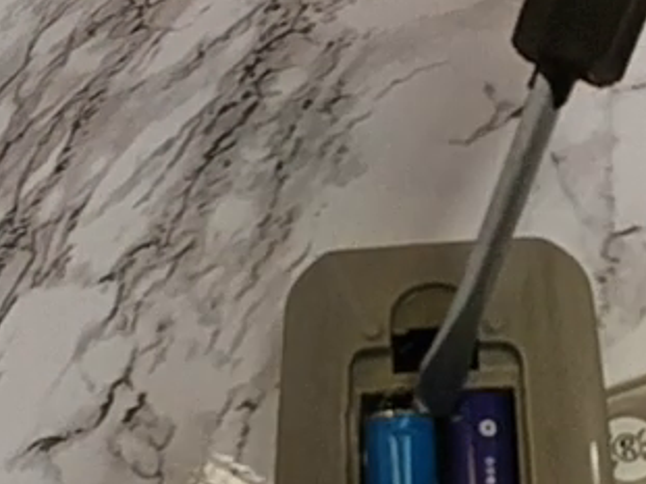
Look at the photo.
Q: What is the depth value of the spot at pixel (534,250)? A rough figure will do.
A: 0.10 m
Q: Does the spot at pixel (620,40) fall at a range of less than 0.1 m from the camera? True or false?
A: True
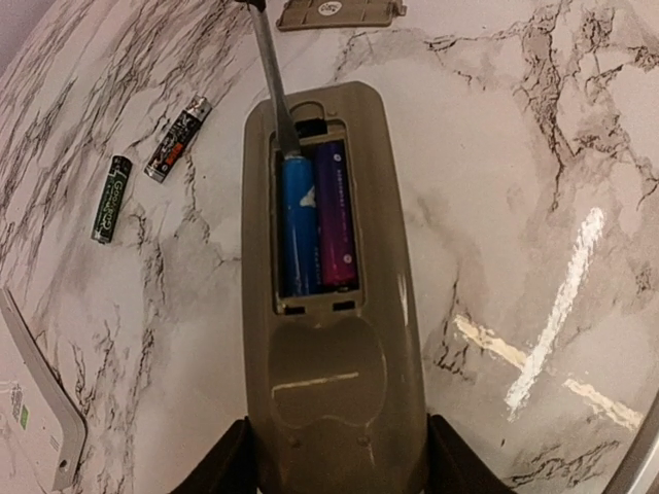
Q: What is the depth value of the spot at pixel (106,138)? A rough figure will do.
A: 0.16 m
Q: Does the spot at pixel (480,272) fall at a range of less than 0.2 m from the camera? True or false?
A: True
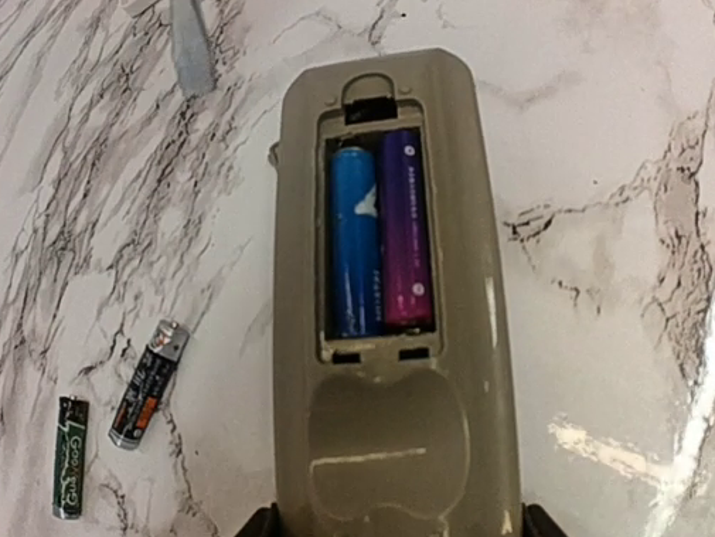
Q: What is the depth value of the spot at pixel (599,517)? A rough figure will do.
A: 0.09 m
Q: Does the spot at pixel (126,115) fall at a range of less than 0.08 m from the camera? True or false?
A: False
